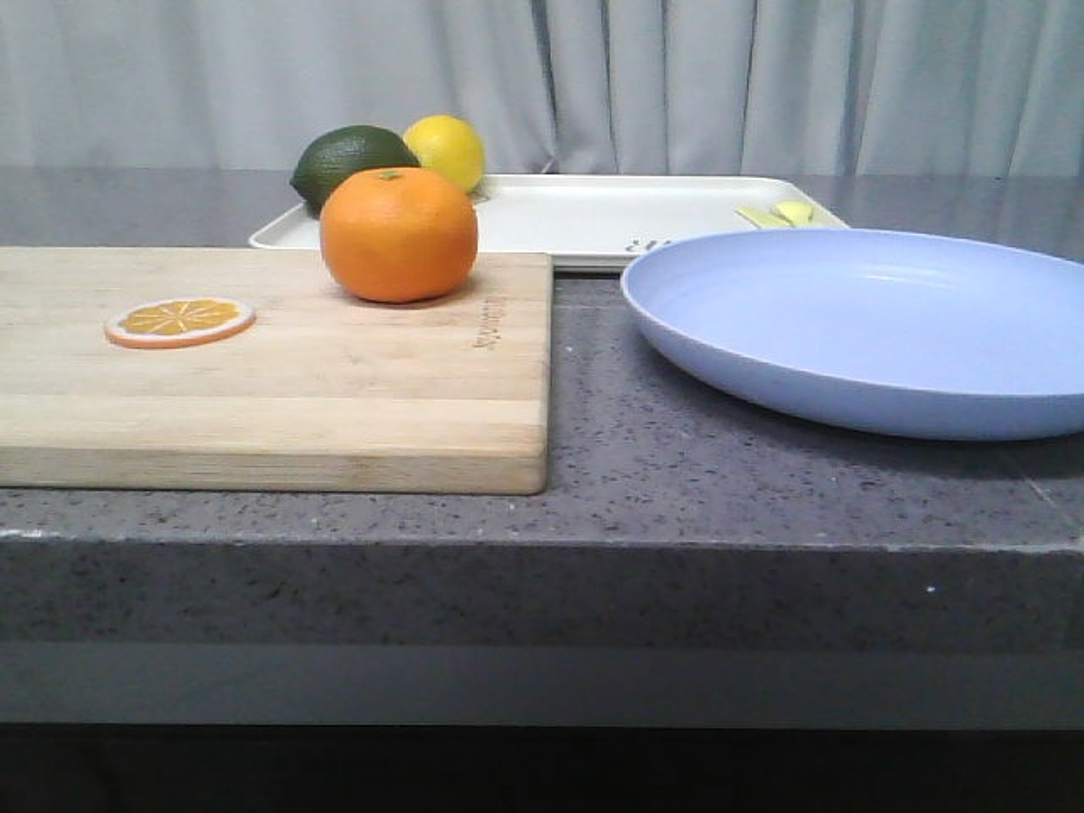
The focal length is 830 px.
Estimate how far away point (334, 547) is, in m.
0.245
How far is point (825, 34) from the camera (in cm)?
80.2
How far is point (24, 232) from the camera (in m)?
0.874
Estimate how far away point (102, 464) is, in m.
0.262
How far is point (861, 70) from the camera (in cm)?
82.1
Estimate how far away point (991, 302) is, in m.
0.413
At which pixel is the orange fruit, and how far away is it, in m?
(390, 234), 0.362 m
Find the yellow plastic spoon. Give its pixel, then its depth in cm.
(795, 212), 60.1 cm
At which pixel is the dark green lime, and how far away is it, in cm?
(336, 154), 58.4 cm
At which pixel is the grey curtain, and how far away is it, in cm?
(546, 87), 79.9 cm
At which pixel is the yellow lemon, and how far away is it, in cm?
(442, 144), 63.8 cm
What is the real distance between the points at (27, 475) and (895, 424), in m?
0.279
